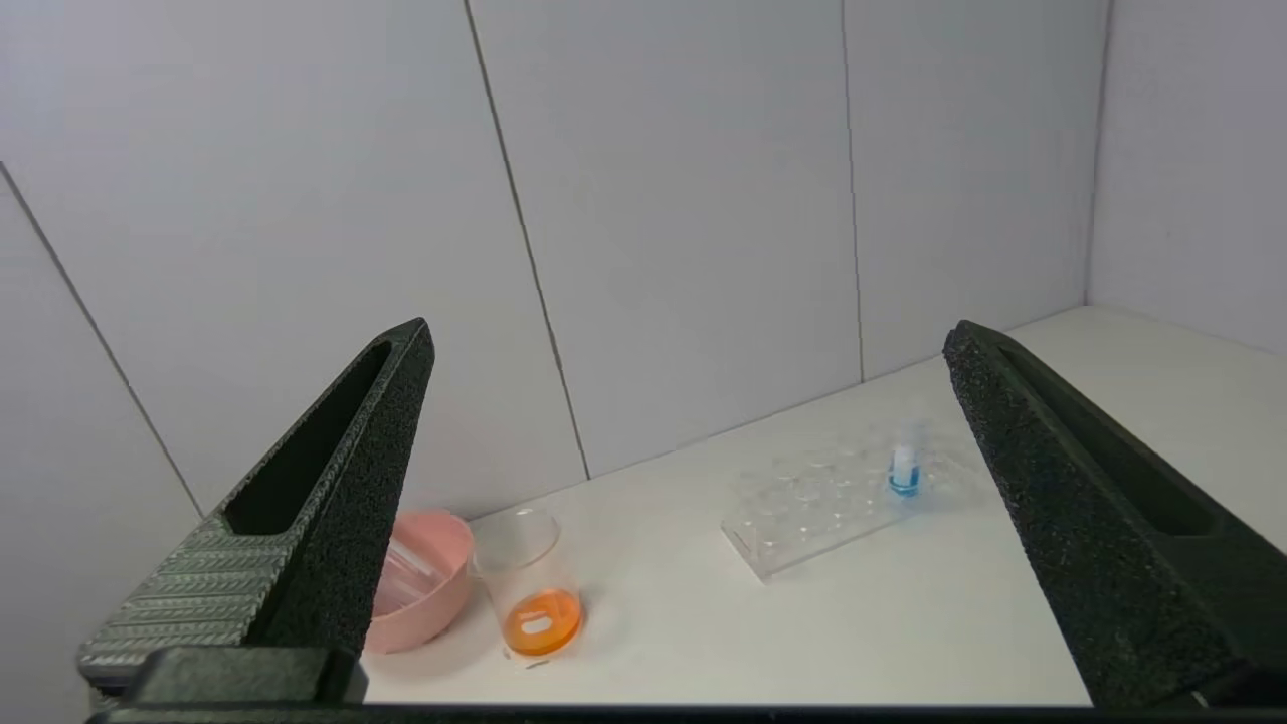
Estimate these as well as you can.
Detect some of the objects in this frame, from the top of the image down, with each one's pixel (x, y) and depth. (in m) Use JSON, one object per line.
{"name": "pink bowl", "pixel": [439, 538], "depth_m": 0.666}
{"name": "clear plastic cup", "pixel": [519, 558], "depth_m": 0.658}

